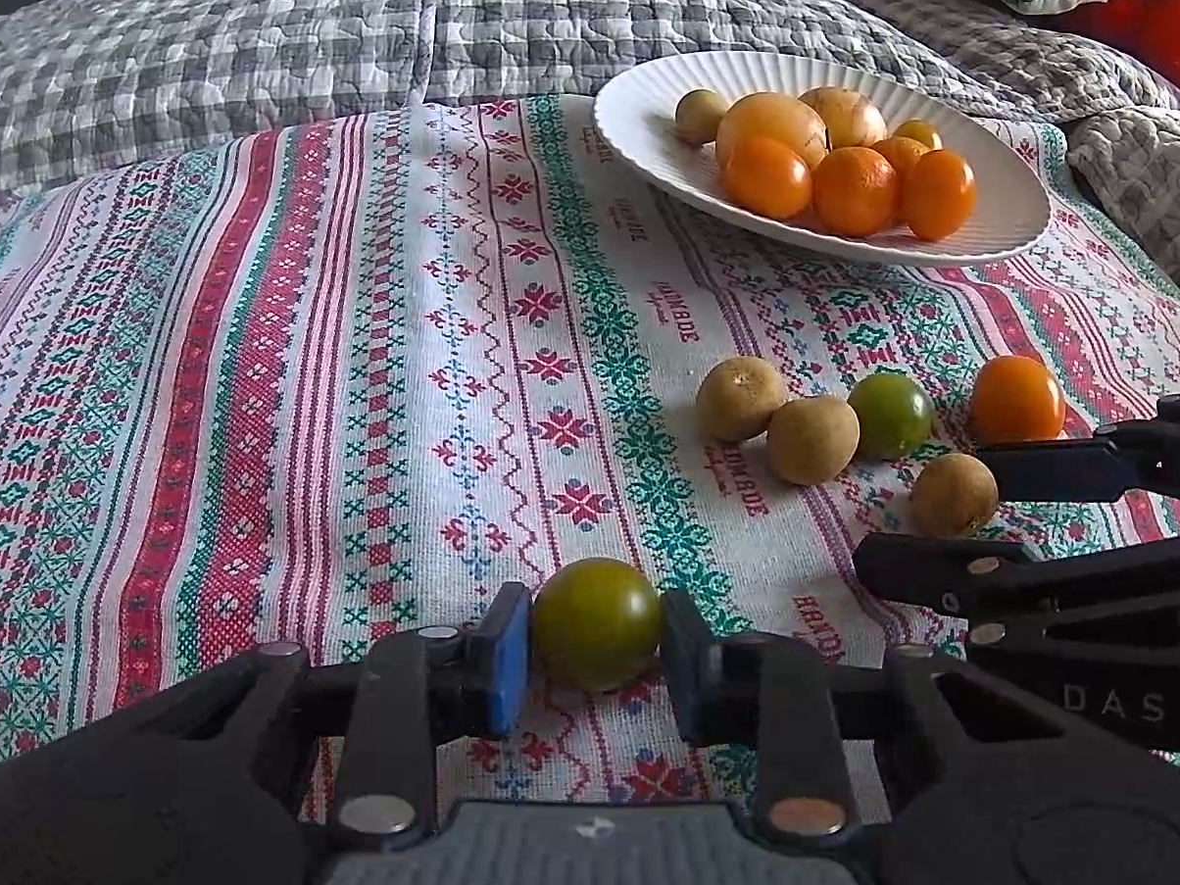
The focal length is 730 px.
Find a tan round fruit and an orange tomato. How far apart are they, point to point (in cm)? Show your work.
Tan round fruit: pixel (813, 438), depth: about 19.8 cm
Orange tomato: pixel (1015, 403), depth: about 20.8 cm
Difference across the image: about 7.6 cm
Depth difference = 20.8 - 19.8 = 1.0 cm
Distance = sqrt(difference across the image^2 + depth difference^2) = sqrt(7.6^2 + 1.0^2) = 7.7 cm
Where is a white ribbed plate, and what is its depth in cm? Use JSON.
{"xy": [634, 111], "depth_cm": 31.1}
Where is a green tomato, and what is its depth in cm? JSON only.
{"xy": [596, 611], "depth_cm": 14.3}
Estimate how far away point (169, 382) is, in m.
0.221
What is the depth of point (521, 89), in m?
0.370
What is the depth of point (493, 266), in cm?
26.5
